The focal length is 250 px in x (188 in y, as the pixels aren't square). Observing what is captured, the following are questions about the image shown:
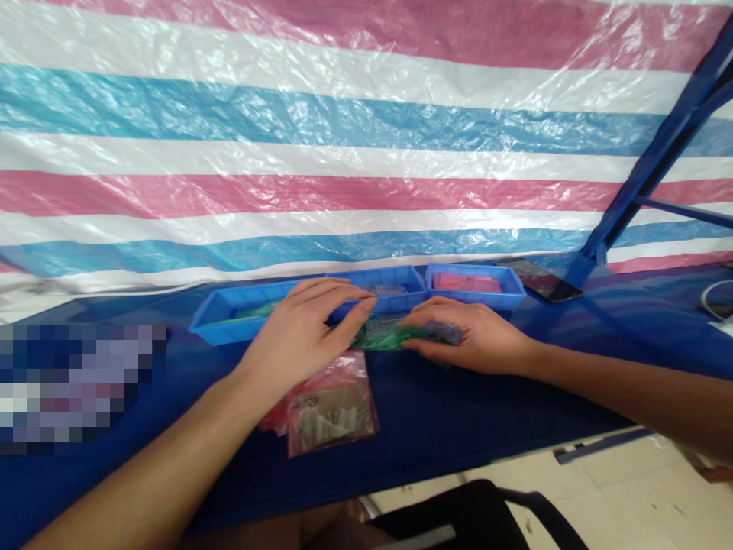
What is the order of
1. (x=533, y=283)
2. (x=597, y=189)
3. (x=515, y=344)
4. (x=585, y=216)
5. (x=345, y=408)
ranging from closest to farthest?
1. (x=515, y=344)
2. (x=345, y=408)
3. (x=597, y=189)
4. (x=585, y=216)
5. (x=533, y=283)

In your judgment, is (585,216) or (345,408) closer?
(345,408)

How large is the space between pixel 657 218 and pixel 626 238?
0.109 metres

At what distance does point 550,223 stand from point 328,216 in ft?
1.518

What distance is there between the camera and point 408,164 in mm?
420

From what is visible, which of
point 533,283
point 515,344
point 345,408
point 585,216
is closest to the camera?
point 515,344

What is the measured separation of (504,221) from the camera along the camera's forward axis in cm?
48.5

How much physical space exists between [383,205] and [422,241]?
12.8 centimetres

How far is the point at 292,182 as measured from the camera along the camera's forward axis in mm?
434

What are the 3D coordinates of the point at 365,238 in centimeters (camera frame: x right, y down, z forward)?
(0.0, -9.4, 50.3)

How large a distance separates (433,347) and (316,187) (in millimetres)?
380

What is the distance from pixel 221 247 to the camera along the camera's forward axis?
0.480 metres

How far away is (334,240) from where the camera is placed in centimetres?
49.7

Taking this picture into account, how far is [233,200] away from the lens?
44.8 cm

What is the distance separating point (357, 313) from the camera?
0.264 meters

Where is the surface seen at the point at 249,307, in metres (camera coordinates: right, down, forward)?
(-0.176, 0.066, 0.434)

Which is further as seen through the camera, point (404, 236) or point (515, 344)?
point (404, 236)

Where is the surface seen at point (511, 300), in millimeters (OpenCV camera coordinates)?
(215, 50, 335)

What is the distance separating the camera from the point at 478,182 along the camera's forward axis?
17.29 inches

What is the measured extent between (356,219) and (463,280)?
245 mm

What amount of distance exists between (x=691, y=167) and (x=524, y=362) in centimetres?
63.5

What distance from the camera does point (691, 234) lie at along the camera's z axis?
509 mm

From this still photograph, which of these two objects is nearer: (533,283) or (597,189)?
(597,189)
